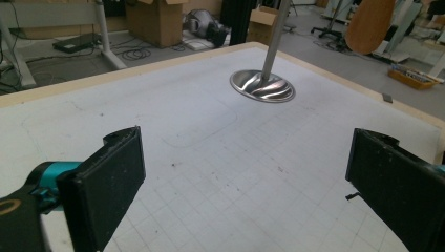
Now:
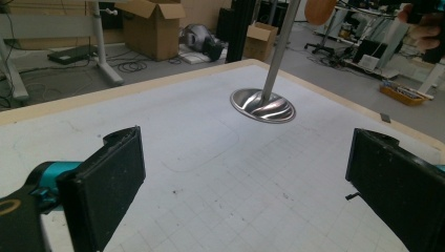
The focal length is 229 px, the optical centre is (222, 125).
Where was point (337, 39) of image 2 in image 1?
[345, 22]
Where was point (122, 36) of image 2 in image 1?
[125, 23]
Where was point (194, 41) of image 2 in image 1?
[198, 27]
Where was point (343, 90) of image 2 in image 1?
[350, 75]
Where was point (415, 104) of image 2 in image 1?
[424, 88]
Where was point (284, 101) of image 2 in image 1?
[285, 82]
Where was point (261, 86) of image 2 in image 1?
[261, 67]
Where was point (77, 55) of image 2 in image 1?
[81, 43]
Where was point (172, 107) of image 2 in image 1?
[172, 88]
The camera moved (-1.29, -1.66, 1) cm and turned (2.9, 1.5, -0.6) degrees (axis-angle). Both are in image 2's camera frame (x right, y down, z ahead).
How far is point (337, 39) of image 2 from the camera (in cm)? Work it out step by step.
Same point in image 1: (345, 22)
Lens distortion: small
Without the rotation = (345, 22) rotated by (-2.9, -1.5, 0.6) degrees = (336, 38)
Parallax in x = 336 - 337 = -1 px, too small to triangulate
Depth: about 391.1 cm
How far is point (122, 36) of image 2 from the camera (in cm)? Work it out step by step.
Same point in image 1: (125, 23)
Lens distortion: small
Without the rotation = (125, 23) rotated by (-2.9, -1.5, 0.6) degrees = (121, 35)
Parallax in x = 121 - 122 = -1 px, too small to triangulate
Depth: about 245.1 cm
